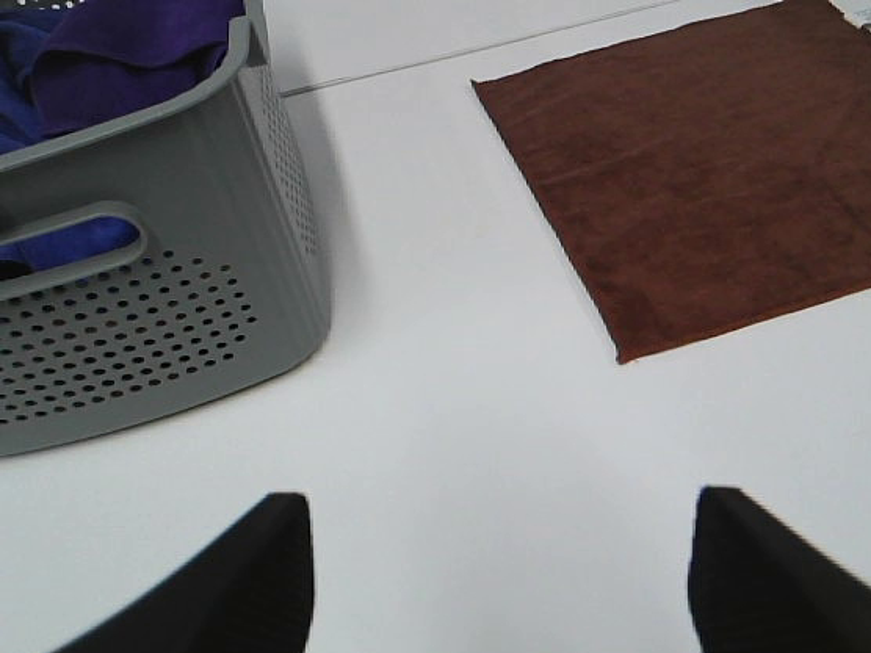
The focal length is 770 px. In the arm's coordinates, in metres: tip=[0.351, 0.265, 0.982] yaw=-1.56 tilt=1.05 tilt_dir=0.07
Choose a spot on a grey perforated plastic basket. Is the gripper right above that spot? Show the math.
Grey perforated plastic basket: at (130, 335)
Going straight down, the gripper lands: below the picture
Gap right in the picture ~ -0.203 m
Gap up in the picture ~ 0.204 m
Picture right, in the arm's axes = (cos(yaw), sin(yaw)) = (cos(-1.56), sin(-1.56)) = (0.011, -1.000)
Picture up, in the arm's axes = (-sin(yaw), cos(yaw)) = (1.000, 0.011)
Move = gap right * picture right + gap up * picture up = -0.203 * (0.011, -1.000) + 0.204 * (1.000, 0.011) = (0.202, 0.205) m
New position = tip + move = (0.351, 0.265) + (0.202, 0.205) = (0.553, 0.470) m
Distance to move = sqrt(0.202**2 + 0.205**2) = 0.288 m
Lined up (within 0.02 m)? 0.288 >= 0.02, so no
